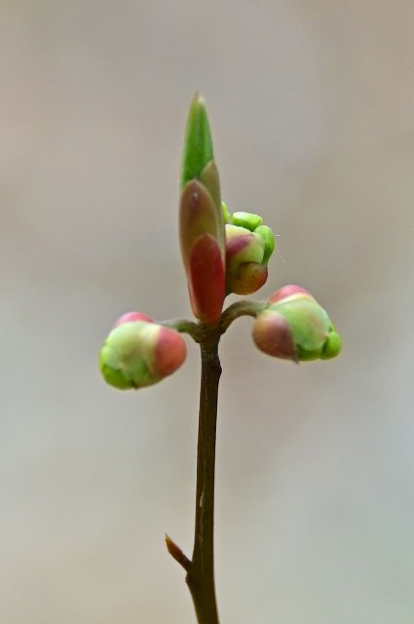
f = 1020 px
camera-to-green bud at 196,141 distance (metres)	0.070
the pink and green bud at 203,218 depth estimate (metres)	0.071
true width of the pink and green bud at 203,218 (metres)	0.003
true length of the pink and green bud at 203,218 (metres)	0.016
